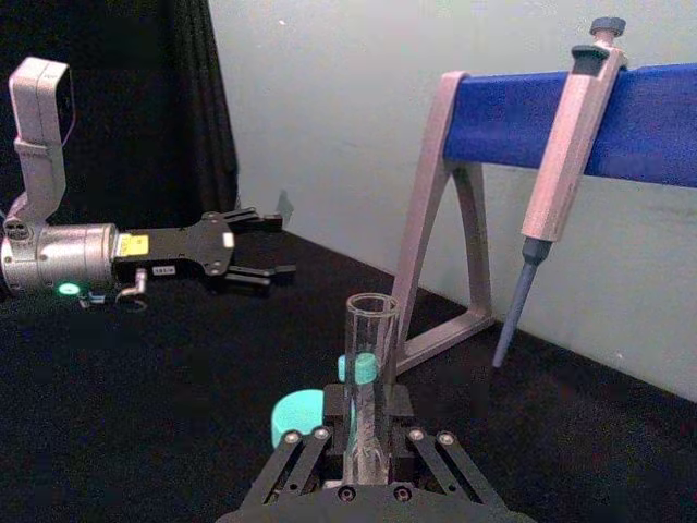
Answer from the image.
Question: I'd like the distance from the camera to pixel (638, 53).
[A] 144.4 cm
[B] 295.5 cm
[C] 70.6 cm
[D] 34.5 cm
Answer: D

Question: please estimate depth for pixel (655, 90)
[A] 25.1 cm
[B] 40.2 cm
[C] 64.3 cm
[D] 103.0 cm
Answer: A

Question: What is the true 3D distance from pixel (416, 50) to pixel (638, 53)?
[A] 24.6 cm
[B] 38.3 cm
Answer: A

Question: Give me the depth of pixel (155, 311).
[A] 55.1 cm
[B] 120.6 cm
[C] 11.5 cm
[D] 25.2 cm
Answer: A

